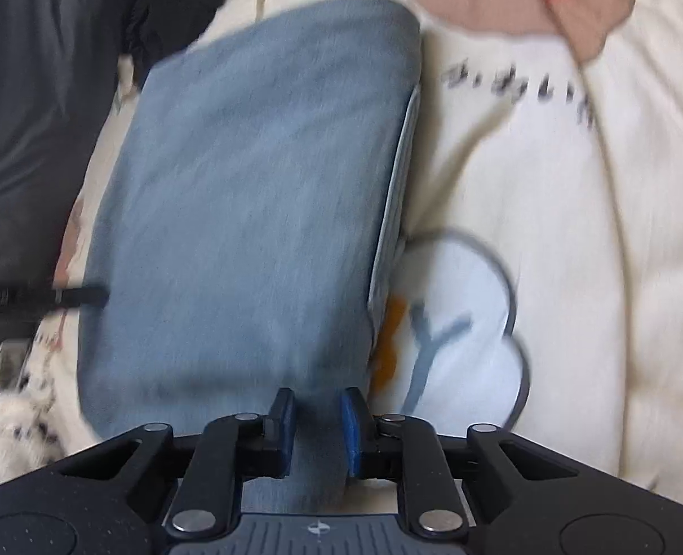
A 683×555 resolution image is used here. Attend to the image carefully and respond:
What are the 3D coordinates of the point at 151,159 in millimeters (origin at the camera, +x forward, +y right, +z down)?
(286, -142, -91)

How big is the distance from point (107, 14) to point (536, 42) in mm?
608

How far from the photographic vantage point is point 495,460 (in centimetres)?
7.2

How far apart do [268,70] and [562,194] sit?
185 millimetres

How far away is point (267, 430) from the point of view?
9.5 cm

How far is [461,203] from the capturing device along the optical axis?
0.194 meters

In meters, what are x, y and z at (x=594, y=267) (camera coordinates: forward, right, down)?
(0.147, 0.102, -0.005)

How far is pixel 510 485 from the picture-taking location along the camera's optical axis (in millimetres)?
63

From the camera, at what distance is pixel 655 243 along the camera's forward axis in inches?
5.32

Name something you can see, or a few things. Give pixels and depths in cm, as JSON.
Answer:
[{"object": "dark grey padded cover", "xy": [4, 87], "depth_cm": 44.4}]

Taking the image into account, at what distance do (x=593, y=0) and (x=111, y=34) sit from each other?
0.634 meters

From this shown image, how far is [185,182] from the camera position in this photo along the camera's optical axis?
26.1cm

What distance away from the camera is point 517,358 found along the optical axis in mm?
159

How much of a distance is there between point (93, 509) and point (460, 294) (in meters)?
0.165

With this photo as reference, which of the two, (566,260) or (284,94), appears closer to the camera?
(566,260)

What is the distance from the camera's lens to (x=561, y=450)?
135 millimetres

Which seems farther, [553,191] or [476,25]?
[476,25]

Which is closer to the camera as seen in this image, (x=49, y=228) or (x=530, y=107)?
(x=530, y=107)
